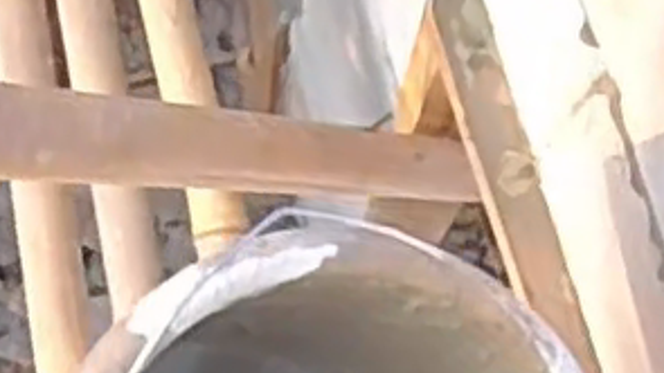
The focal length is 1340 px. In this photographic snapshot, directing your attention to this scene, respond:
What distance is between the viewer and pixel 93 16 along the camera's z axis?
135.1 centimetres

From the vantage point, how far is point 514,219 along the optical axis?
38.31 inches

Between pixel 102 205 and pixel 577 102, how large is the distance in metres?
0.369

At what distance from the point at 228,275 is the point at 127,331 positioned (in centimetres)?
4.3

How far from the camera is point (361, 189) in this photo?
1084 millimetres

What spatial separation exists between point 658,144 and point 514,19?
25.2 cm

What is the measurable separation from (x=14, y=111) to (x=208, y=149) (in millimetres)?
214

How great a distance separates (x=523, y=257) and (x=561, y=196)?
87mm

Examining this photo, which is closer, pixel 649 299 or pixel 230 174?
pixel 649 299

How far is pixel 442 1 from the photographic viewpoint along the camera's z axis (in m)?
1.014

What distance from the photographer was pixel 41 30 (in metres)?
1.335

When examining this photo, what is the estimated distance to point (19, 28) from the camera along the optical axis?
132.5 centimetres

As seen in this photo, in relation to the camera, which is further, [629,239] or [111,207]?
[629,239]

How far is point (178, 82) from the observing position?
1.319 metres

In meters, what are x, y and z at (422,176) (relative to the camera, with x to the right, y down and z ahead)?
(0.075, -0.009, 1.133)

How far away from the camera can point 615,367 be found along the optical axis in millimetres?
856

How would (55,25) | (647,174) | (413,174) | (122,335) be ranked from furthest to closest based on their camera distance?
(55,25) > (413,174) > (647,174) > (122,335)

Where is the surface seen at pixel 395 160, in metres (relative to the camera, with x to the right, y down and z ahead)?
(0.051, -0.022, 1.113)

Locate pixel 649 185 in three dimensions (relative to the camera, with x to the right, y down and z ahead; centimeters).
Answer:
(16.3, -0.1, 70.8)

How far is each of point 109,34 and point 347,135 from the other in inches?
15.66

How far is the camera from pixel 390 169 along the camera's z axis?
1.111 metres

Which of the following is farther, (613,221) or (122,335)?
(613,221)

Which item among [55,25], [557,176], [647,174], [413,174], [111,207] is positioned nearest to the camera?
[111,207]
